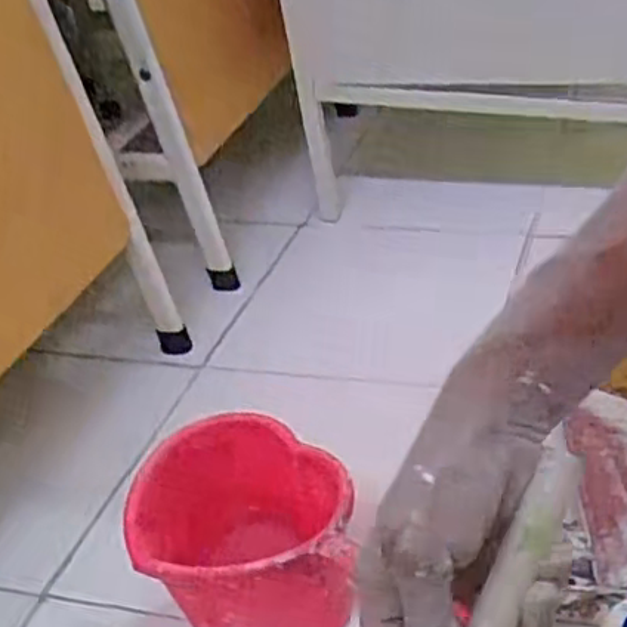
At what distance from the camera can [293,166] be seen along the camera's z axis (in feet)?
3.65

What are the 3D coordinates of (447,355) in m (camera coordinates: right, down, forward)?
(0.181, 0.058, 1.118)

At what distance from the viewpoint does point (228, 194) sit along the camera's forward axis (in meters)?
1.12

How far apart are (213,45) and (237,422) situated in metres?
0.58

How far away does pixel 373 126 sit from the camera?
3.485 ft

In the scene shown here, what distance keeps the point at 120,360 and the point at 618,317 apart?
2.166ft

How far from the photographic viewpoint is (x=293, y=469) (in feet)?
1.96

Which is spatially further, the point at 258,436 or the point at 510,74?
the point at 510,74

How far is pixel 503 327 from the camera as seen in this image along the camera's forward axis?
14.32 inches

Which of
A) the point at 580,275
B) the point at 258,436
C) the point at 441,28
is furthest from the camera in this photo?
the point at 441,28

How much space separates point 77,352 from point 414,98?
459 millimetres

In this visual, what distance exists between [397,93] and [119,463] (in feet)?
1.65

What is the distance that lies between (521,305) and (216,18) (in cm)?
74.7

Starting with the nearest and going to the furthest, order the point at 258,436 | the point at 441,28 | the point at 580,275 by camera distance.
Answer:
1. the point at 580,275
2. the point at 258,436
3. the point at 441,28

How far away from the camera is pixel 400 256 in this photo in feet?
3.53

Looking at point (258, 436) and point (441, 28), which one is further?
point (441, 28)

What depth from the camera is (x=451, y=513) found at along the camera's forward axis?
0.33 metres

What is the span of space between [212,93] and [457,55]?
14.37 inches

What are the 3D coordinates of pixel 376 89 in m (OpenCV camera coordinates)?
(0.075, -0.241, 0.981)

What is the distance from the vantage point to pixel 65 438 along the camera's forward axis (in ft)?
2.97

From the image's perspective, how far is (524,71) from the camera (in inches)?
35.57

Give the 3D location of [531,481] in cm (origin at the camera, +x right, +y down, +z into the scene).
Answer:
(9.8, 7.5, 36.3)
